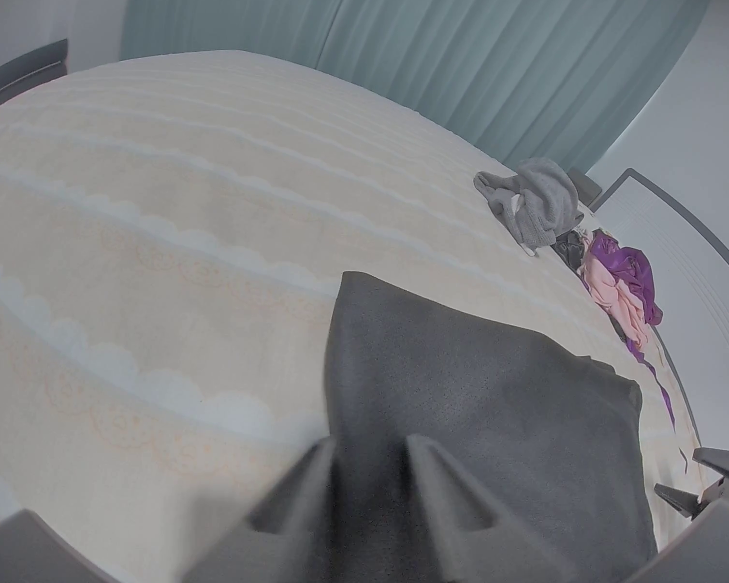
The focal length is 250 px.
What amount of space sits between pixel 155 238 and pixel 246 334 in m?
0.08

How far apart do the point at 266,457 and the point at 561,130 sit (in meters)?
1.87

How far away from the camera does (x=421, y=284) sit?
0.565 ft

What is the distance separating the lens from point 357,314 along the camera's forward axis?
13.7cm

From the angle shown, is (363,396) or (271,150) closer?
(363,396)

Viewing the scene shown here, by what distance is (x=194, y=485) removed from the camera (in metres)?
0.06

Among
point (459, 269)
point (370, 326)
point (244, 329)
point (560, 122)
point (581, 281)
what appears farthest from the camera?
point (560, 122)

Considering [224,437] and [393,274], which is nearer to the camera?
[224,437]

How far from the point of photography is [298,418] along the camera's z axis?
0.09 metres

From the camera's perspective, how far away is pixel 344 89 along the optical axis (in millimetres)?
676

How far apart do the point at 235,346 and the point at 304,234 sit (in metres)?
0.09

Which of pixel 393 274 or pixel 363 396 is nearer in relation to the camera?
pixel 363 396

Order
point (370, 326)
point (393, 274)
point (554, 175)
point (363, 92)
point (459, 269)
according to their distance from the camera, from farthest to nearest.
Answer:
point (363, 92) → point (554, 175) → point (459, 269) → point (393, 274) → point (370, 326)

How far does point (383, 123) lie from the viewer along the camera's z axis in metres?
0.48

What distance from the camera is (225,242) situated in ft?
0.43

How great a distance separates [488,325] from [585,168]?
6.221ft

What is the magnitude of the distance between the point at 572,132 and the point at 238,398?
1.91 m

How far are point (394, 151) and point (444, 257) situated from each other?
0.24 m

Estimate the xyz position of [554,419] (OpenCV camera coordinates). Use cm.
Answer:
(12.6, 8.3, 12.7)

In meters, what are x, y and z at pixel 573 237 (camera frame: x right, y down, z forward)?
(0.444, -0.126, 0.435)

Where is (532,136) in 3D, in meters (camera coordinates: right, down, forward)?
(0.964, -0.935, 1.173)

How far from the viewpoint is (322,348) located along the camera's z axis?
0.11 m

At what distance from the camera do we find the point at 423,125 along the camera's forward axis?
727mm
